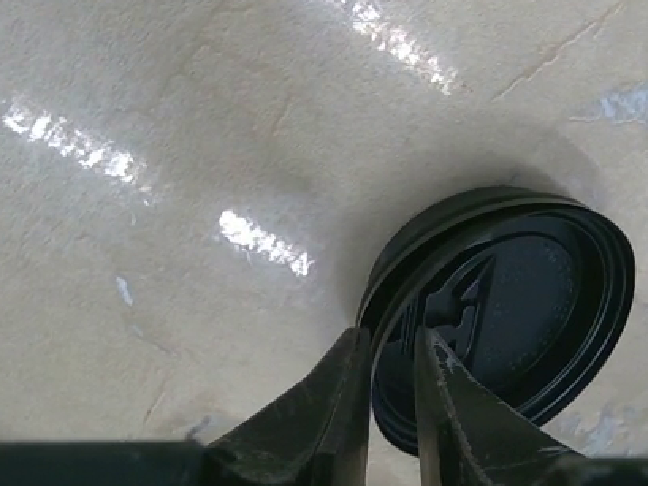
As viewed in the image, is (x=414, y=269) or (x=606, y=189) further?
(x=606, y=189)

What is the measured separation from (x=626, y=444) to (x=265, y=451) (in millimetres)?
241

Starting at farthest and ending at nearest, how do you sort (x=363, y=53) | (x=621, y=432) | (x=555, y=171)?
(x=621, y=432)
(x=555, y=171)
(x=363, y=53)

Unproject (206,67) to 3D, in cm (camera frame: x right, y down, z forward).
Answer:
(-2.9, -4.4, 16.3)

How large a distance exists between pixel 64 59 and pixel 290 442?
0.118 m

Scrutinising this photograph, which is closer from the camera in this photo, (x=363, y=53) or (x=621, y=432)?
(x=363, y=53)

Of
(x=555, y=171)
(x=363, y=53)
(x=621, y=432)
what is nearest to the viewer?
(x=363, y=53)

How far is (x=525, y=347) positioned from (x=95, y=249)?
0.451 feet

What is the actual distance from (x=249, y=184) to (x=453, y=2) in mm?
74

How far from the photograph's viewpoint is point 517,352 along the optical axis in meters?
0.205

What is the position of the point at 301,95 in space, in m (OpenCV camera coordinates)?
(-0.006, -0.039, 0.170)

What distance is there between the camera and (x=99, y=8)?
0.504ft

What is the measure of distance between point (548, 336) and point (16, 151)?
0.167m

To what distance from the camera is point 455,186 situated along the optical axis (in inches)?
7.44

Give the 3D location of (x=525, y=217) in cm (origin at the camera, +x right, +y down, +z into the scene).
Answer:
(5.7, -0.7, 17.1)

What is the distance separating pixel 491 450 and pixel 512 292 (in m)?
0.124

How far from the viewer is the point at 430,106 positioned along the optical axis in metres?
0.176

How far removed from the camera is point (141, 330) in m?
0.195

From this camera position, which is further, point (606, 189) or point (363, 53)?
point (606, 189)

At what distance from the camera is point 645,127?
190mm

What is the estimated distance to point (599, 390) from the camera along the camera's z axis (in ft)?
0.790

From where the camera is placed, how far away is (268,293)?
196mm

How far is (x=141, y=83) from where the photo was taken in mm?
162
